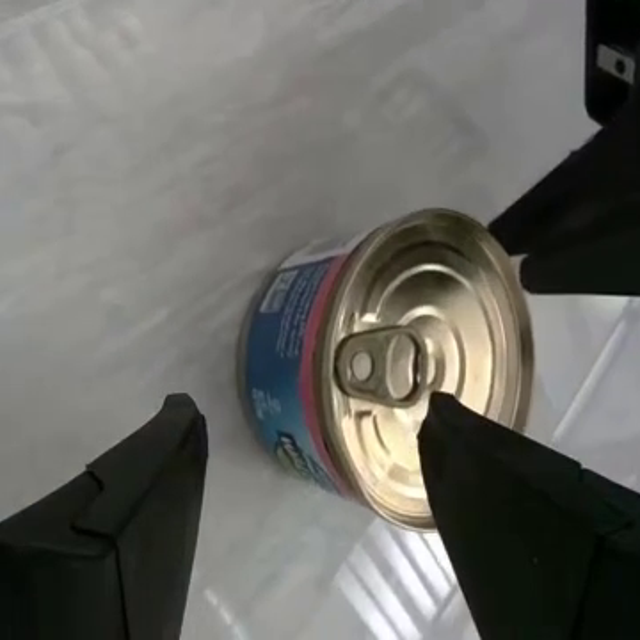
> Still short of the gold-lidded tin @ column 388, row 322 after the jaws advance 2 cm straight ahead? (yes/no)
Yes.
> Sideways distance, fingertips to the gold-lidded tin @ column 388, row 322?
Right 2 cm.
